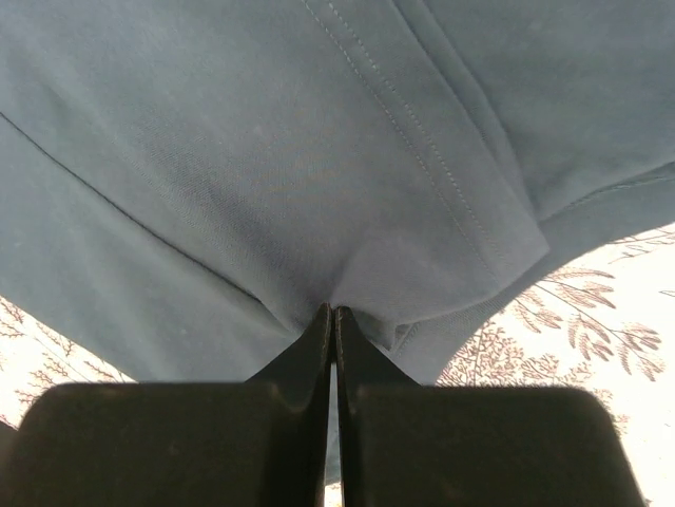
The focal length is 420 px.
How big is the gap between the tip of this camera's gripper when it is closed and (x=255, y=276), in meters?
0.038

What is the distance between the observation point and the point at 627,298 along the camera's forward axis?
0.526 ft

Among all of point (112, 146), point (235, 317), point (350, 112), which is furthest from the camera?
point (235, 317)

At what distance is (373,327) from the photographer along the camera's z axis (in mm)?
167

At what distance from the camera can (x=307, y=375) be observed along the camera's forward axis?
0.273 feet

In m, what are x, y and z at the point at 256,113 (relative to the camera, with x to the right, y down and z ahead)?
(-0.027, -0.049, 0.140)

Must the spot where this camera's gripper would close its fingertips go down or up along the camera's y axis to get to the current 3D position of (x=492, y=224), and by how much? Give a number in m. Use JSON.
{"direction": "up", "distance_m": 0.031}

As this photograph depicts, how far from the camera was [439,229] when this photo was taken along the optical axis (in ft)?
0.480

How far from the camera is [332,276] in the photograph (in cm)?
16.3

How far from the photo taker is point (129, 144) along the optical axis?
0.151 metres

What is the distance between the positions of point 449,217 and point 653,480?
173mm

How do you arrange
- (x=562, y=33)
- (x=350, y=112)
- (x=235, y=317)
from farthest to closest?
(x=235, y=317) → (x=350, y=112) → (x=562, y=33)

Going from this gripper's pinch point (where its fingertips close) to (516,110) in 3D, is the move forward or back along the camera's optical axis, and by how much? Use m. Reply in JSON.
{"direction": "back", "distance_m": 0.024}

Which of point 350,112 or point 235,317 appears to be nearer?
point 350,112

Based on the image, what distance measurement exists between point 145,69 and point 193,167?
1.39 inches

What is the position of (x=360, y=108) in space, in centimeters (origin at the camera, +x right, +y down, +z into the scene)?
(0.7, -4.8, 13.3)

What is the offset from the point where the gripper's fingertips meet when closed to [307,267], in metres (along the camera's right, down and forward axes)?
(-0.011, -0.015, 0.014)

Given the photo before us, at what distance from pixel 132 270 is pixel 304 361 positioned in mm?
125

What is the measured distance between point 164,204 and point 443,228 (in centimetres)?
10.8

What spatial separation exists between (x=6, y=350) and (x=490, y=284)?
25.4 centimetres

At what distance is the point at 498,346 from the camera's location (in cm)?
17.8

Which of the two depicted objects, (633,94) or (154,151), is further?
(154,151)

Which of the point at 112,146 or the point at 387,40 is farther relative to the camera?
the point at 112,146

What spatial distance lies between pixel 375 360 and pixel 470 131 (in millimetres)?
80

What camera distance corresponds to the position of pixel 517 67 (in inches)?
4.67

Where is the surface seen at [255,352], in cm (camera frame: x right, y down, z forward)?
(-3.8, 4.3, 19.0)

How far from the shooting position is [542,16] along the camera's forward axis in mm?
109
